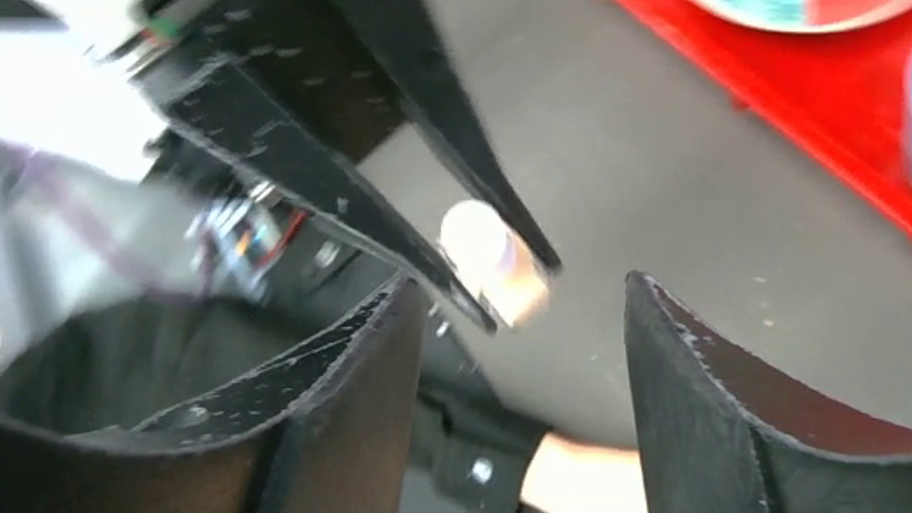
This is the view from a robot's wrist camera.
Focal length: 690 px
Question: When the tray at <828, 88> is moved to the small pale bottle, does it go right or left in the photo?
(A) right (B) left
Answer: (B) left

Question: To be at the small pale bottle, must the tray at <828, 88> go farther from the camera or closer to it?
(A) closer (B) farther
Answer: (A) closer

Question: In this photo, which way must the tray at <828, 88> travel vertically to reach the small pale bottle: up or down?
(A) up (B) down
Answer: (B) down

